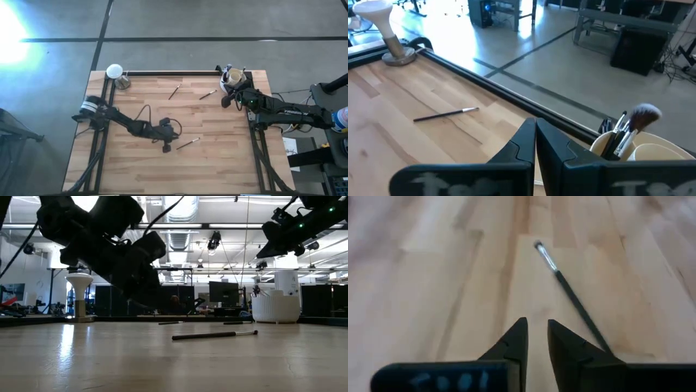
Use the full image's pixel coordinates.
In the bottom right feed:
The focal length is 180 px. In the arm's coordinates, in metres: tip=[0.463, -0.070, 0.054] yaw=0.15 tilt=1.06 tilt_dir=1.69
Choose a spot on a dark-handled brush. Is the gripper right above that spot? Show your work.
Dark-handled brush: at (568, 289)
Going straight down, the gripper lands at: (533, 352)
Offset right in the image ≈ 0.037 m
Offset up in the image ≈ 0.063 m
Image right, in the arm's axes = (cos(yaw), sin(yaw)) = (cos(0.15), sin(0.15)) = (0.989, 0.149)
Image up, in the arm's axes = (-sin(yaw), cos(yaw)) = (-0.149, 0.989)
Move = offset right * image right + offset up * image up = 0.037 * (0.989, 0.149) + 0.063 * (-0.149, 0.989) = (0.027, 0.068) m
Target = tip + move = (0.463, -0.070) + (0.027, 0.068) = (0.490, -0.002) m
Distance to move = sqrt(0.027^2 + 0.068^2) = 0.073 m
Lined up (within 0.02 m)? 0.073 >= 0.02, so no
